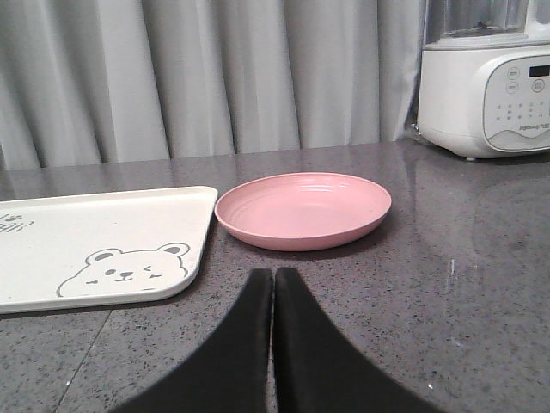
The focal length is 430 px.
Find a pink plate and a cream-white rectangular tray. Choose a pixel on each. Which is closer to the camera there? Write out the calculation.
Pink plate: pixel (306, 211), depth ≈ 51.1 cm
Cream-white rectangular tray: pixel (119, 247), depth ≈ 45.9 cm
Comparison: 45.9 < 51.1
Closer: cream-white rectangular tray
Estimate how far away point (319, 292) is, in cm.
36.1
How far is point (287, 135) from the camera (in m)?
0.83
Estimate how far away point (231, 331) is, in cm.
8.3
